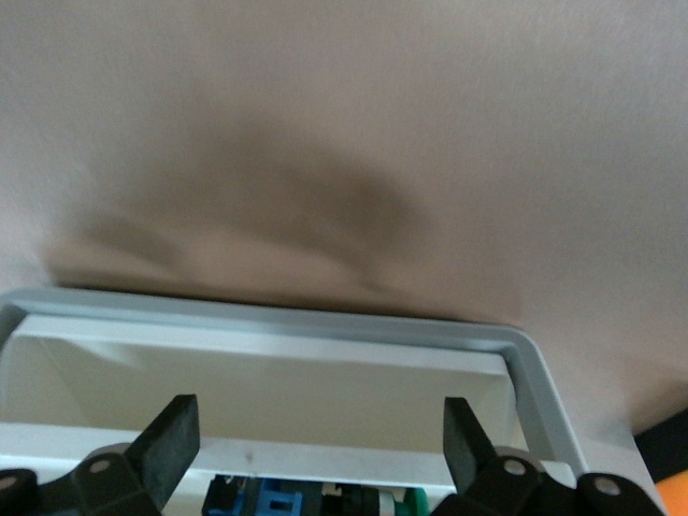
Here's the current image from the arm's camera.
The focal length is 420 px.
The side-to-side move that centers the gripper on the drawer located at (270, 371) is 31 mm left.
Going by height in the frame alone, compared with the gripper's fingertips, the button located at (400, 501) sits lower.
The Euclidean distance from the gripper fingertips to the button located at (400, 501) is 45 mm.
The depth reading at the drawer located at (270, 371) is 223 mm.
